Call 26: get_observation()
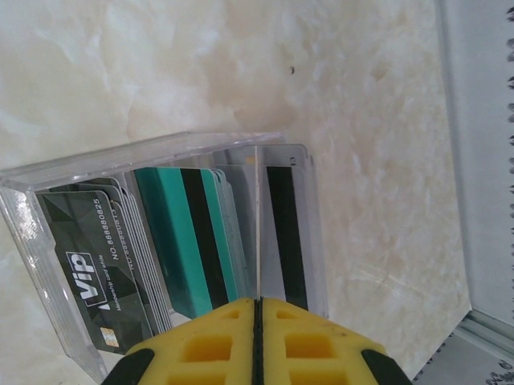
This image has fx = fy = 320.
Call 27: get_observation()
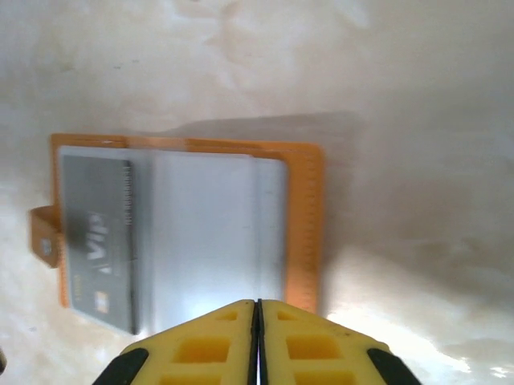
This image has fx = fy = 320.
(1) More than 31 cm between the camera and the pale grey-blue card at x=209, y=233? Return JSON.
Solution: {"estimate": false}
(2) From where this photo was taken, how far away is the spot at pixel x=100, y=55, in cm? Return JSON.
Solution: {"estimate_cm": 15.8}
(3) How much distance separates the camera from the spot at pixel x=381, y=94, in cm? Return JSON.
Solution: {"estimate_cm": 10.5}
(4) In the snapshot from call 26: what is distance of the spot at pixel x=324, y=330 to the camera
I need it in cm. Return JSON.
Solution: {"estimate_cm": 7.1}
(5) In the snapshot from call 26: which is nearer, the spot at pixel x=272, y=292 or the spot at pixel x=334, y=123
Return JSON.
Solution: {"estimate": "spot at pixel x=272, y=292"}
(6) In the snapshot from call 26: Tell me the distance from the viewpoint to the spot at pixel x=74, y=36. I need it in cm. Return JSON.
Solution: {"estimate_cm": 14.5}
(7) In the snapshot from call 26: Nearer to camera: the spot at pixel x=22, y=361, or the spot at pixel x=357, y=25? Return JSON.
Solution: {"estimate": "spot at pixel x=22, y=361"}
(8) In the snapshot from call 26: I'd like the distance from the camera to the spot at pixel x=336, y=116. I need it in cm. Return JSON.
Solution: {"estimate_cm": 23.8}
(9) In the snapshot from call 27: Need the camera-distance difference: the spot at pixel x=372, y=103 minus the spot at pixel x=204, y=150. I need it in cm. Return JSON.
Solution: {"estimate_cm": -2.1}
